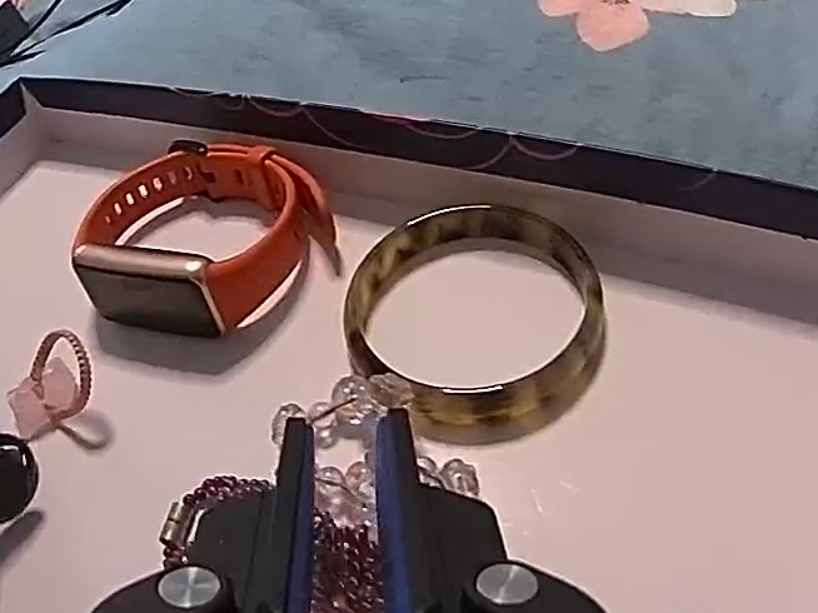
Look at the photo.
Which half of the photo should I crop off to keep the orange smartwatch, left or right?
right

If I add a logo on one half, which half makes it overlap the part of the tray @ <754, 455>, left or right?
right

